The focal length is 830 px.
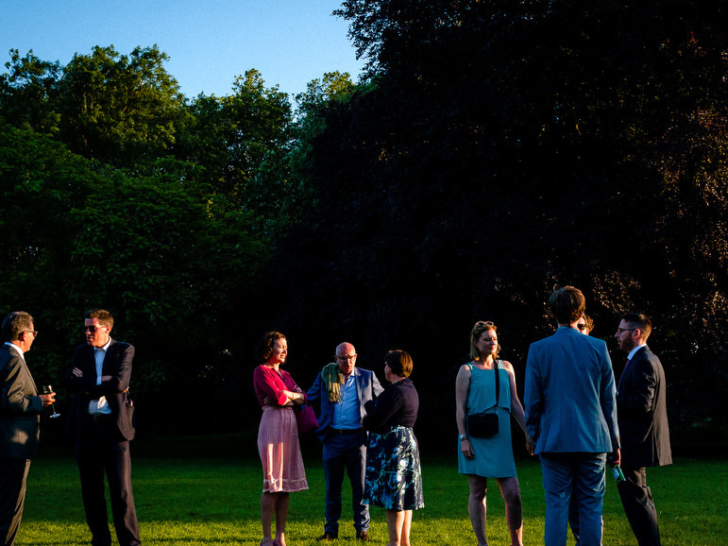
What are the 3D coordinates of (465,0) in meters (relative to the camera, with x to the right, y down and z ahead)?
(2.69, -7.17, 22.19)

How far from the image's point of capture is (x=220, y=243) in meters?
31.8

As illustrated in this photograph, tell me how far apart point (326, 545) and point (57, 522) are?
4.30m

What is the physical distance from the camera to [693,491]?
13318 millimetres

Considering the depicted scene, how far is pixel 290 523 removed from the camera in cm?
1087

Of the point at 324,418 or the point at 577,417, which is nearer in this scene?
the point at 577,417

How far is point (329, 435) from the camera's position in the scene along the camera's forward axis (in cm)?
991

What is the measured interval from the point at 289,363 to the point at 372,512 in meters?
16.1

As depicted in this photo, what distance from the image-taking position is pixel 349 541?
9.32 meters

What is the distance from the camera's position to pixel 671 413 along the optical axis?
20013 millimetres

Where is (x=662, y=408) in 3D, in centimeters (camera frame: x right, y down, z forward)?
(265, 120, 713)

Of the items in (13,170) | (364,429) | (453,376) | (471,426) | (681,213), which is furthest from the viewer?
(13,170)

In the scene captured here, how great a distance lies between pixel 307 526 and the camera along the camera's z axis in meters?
10.6

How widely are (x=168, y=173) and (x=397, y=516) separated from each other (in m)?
29.8

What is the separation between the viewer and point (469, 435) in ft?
25.7

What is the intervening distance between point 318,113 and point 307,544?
845 inches

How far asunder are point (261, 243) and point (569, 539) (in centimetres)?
2433

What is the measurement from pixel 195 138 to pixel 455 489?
3425 centimetres

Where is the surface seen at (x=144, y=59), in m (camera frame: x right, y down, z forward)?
(-12.30, -12.05, 49.13)

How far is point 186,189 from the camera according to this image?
117 feet

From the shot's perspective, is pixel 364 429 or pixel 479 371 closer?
pixel 479 371

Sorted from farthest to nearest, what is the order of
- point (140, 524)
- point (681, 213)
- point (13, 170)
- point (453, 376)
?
point (13, 170), point (453, 376), point (681, 213), point (140, 524)

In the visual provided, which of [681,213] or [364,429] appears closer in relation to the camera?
[364,429]
